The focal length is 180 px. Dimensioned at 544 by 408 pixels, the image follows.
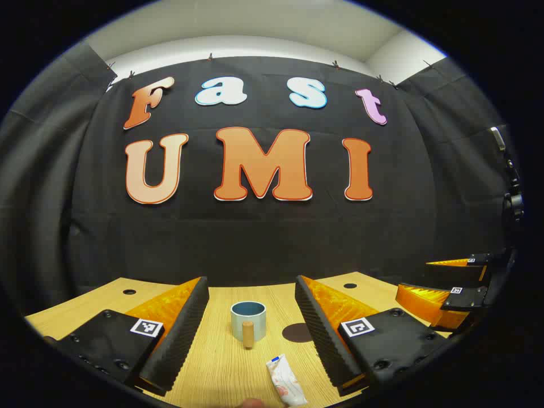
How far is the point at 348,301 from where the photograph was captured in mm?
90

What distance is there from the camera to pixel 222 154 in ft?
2.05

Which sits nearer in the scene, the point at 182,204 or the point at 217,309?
the point at 217,309

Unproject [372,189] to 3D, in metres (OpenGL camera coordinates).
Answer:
(0.444, 0.074, -0.714)

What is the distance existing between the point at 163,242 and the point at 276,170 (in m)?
0.53

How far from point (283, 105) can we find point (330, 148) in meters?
0.28

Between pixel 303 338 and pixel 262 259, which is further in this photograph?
pixel 262 259

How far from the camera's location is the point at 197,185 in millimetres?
616

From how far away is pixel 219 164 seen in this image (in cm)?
62.5

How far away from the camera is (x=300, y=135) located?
2.215 ft

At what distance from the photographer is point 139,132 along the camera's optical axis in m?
0.56

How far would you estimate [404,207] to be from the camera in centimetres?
73.3

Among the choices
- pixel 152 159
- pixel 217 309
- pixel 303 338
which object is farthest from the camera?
pixel 152 159

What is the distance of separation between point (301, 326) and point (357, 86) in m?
1.22

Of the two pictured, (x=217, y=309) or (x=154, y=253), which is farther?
(x=154, y=253)

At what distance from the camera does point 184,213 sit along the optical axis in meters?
0.61

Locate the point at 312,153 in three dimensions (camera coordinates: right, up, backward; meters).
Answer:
(0.165, 0.228, -0.686)

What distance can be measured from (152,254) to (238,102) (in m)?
0.78

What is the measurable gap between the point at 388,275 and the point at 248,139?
1.00 m

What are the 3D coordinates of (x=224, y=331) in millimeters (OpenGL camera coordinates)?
(-100, -335, -309)

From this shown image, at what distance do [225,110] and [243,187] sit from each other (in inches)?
14.68

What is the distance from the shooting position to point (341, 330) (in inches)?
2.35

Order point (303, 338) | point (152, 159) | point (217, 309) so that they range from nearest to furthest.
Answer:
1. point (303, 338)
2. point (217, 309)
3. point (152, 159)
